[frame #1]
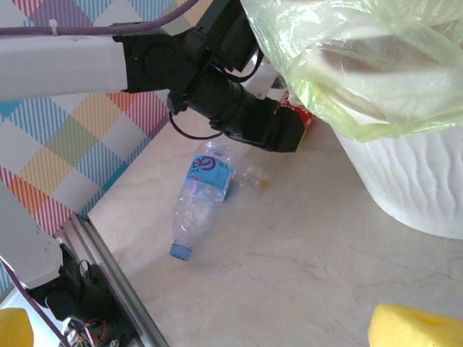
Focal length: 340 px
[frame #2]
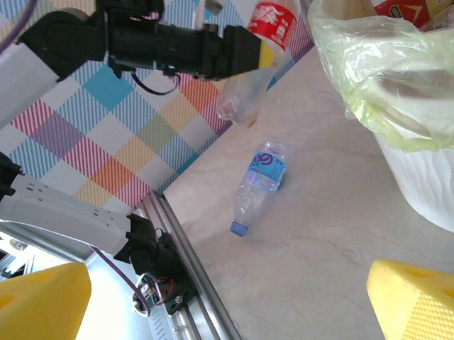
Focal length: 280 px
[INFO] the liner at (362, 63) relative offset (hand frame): Right 4 inches; up 2 inches; forward 5 inches
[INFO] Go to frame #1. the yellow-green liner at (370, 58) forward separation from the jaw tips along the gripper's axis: 5 inches
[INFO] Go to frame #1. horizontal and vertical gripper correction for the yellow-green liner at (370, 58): Right 3 inches; up 2 inches
